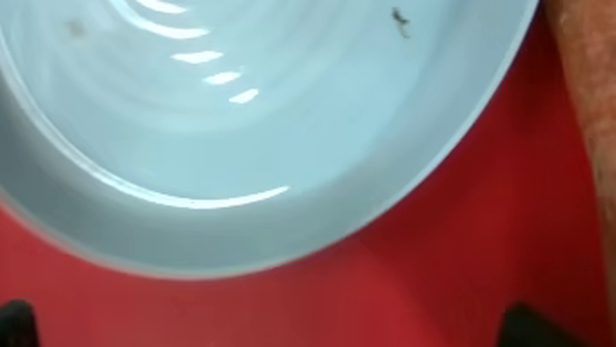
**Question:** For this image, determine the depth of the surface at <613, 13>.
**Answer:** 11.3 cm

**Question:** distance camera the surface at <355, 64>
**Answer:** 14.3 cm

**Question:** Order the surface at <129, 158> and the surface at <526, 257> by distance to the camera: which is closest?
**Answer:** the surface at <526, 257>

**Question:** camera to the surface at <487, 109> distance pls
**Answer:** 14.0 cm

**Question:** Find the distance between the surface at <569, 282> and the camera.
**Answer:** 14.1 cm

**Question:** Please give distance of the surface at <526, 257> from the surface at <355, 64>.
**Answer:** 6.0 cm

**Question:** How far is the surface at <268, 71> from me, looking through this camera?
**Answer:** 15.2 cm

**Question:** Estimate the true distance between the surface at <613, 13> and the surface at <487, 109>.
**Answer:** 3.5 cm

